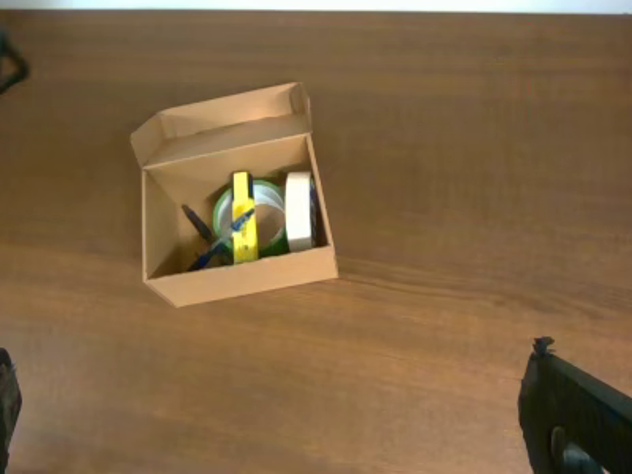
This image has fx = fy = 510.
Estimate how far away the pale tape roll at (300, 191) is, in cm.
54.3
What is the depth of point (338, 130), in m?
0.676
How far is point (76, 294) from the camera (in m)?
0.628
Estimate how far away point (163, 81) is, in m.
0.769
